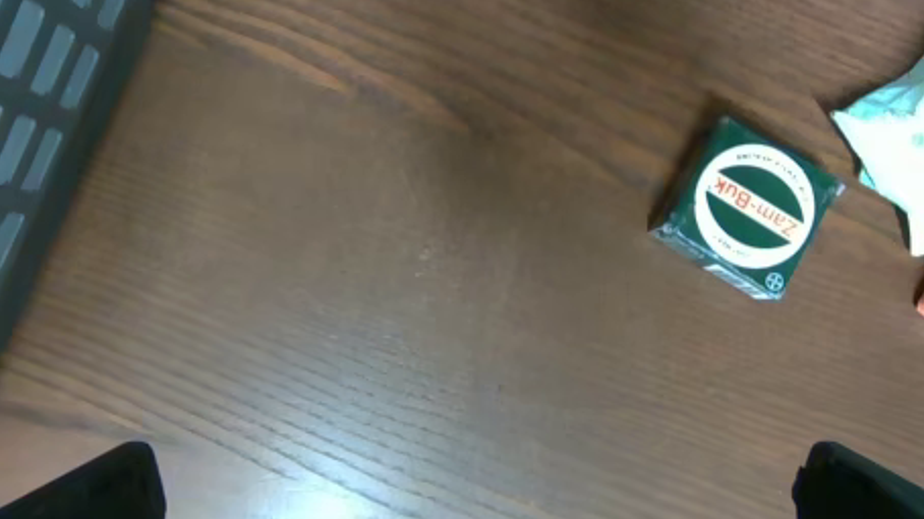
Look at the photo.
Input: To get the dark green Zam-Buk box at (756, 196) out of the picture by the shortest sideways route, do I slide it left or right?
Output: right
Input: Would cropping away the left half of this picture keep the dark green Zam-Buk box at (756, 196) in view?
Output: yes
